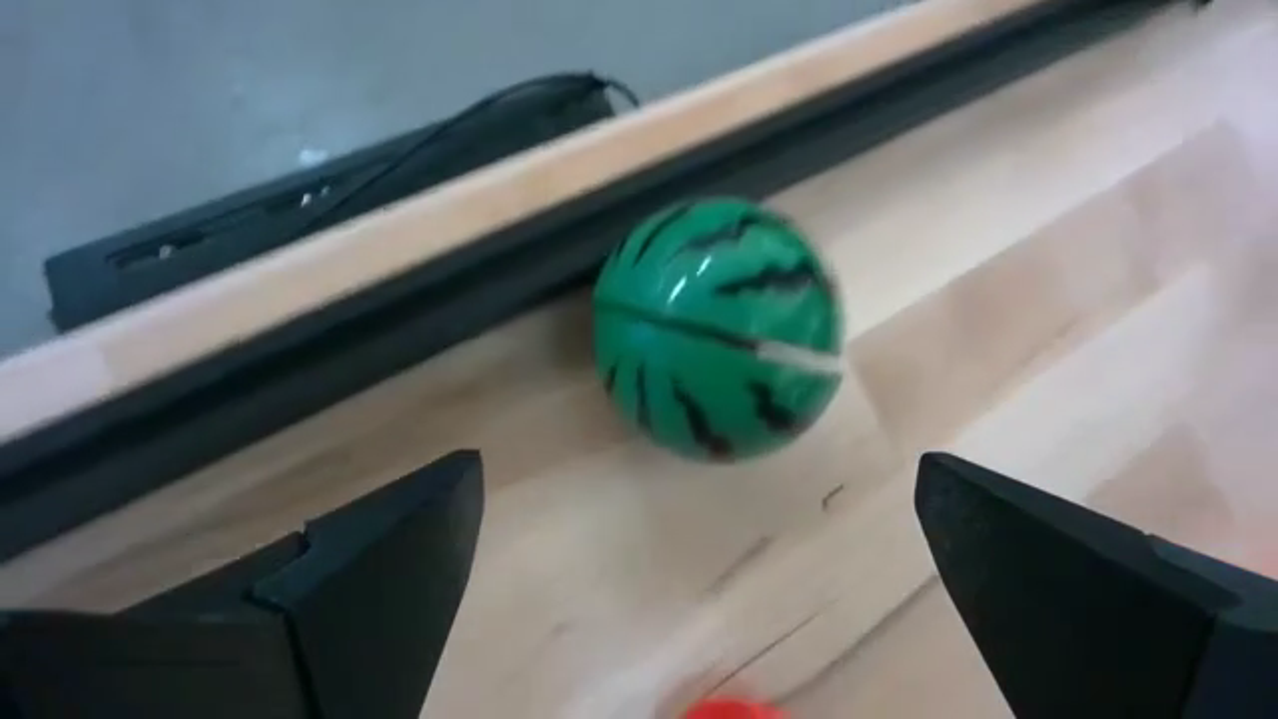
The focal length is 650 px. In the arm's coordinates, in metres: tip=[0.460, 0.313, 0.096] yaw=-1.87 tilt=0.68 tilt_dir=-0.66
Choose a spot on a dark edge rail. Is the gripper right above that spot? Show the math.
Dark edge rail: pixel (122, 448)
Spot straight below the gripper: (607, 506)
Offset right in the picture ≈ -0.111 m
Offset up in the picture ≈ 0.009 m
Picture right, in the arm's axes = (cos(yaw), sin(yaw)) = (cos(-1.87), sin(-1.87)) = (-0.295, -0.956)
Picture up, in the arm's axes = (-sin(yaw), cos(yaw)) = (0.956, -0.295)
Move = offset right × picture right + offset up × picture up = -0.111 × (-0.295, -0.956) + 0.009 × (0.956, -0.295) = (0.041, 0.103) m
Target = tip + move = (0.460, 0.313) + (0.041, 0.103) = (0.501, 0.416) m
Distance to move = √(0.041² + 0.103²) = 0.111 m
Lined up (within 0.02 m)? 0.111 ≥ 0.02, so no
